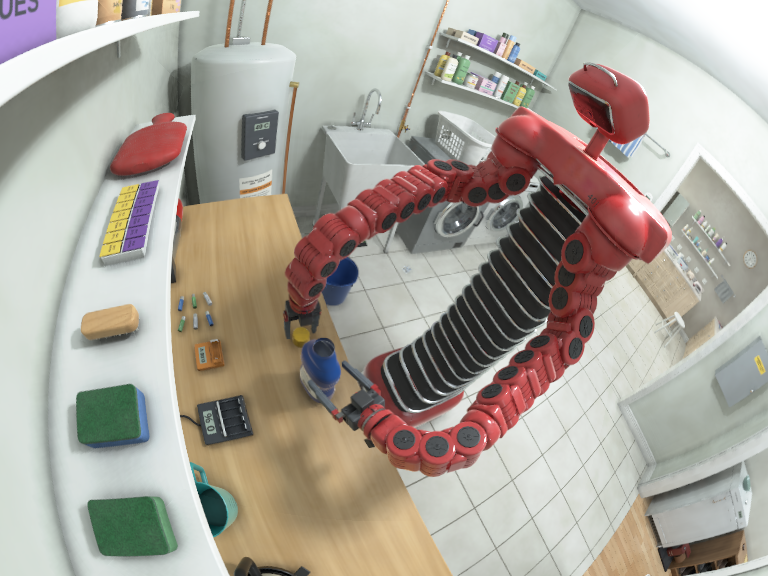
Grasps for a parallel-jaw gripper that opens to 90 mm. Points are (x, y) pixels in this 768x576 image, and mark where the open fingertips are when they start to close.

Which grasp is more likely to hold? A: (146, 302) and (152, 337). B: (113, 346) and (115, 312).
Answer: B

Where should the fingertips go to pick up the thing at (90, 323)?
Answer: [[131, 346], [137, 306]]

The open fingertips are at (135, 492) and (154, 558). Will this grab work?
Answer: Yes

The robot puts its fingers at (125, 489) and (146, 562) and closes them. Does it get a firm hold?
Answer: Yes

